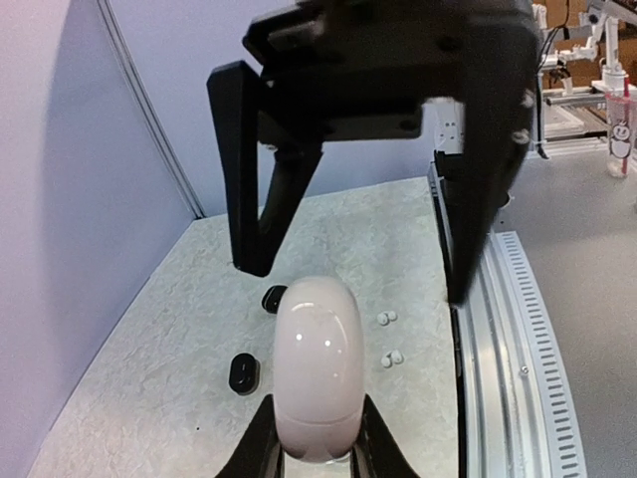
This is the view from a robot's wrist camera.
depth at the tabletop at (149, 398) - 0.473 metres.
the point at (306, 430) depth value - 0.062 metres.
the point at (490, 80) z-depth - 0.075 metres.
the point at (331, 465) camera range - 0.322 metres.
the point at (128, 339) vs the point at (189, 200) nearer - The point at (128, 339).
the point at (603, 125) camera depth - 0.721 metres.
